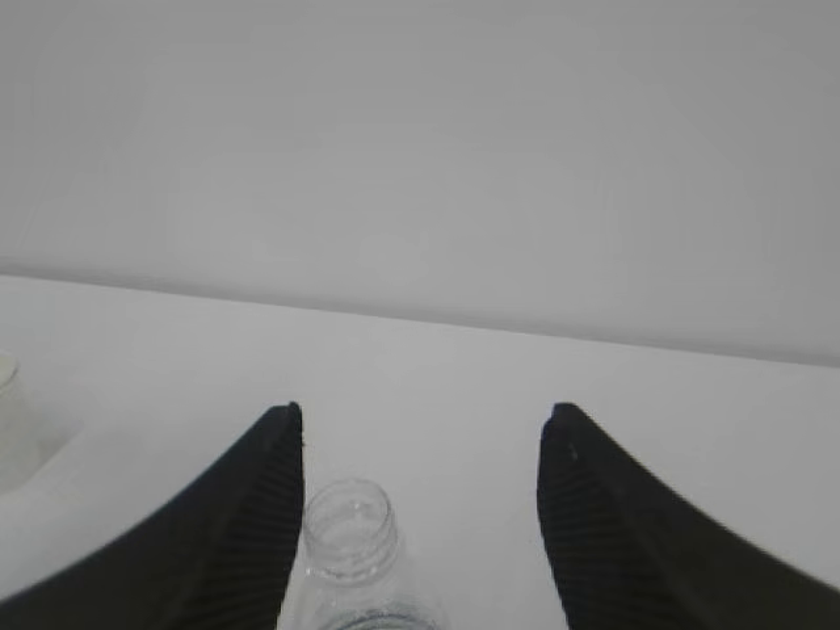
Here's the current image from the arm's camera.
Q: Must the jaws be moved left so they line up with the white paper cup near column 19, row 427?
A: Yes
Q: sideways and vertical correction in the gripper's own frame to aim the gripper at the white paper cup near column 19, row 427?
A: Left 272 millimeters, down 200 millimeters
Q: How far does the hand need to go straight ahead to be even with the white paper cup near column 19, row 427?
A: 280 millimeters
